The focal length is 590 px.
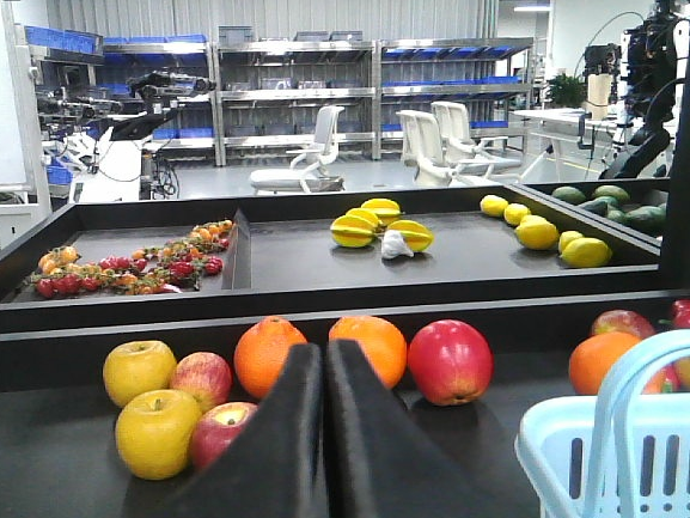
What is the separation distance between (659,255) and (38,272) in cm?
109.5

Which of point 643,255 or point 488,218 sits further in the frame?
point 488,218

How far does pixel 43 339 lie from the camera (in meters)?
0.72

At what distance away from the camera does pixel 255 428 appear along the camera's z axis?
8.6cm

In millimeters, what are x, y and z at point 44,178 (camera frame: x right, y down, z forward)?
(-715, -191, 1384)

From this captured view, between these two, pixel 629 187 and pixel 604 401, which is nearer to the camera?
pixel 604 401

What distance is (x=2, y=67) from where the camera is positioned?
128.6 cm

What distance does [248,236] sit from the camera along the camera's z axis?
137.3 cm

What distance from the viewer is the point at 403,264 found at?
118.7cm

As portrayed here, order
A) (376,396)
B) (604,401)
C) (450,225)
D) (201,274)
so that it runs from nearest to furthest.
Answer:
(376,396)
(604,401)
(201,274)
(450,225)

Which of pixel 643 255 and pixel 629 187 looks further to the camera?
pixel 629 187

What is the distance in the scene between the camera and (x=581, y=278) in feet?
3.04

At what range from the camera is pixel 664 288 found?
0.91 m

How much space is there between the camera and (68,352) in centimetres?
72.8

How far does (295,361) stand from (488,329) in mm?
732

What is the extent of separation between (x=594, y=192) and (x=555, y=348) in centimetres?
93.4

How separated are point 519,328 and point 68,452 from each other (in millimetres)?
570

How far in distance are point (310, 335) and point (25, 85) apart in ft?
3.25

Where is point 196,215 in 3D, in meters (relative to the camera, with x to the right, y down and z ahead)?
(-0.380, -0.110, 1.497)

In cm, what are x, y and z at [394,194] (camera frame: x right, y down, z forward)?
(12.9, -17.0, 155.3)

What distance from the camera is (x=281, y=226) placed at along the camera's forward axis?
1491 millimetres

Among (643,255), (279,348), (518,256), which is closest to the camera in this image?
(279,348)

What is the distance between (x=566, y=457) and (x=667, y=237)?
0.59 meters
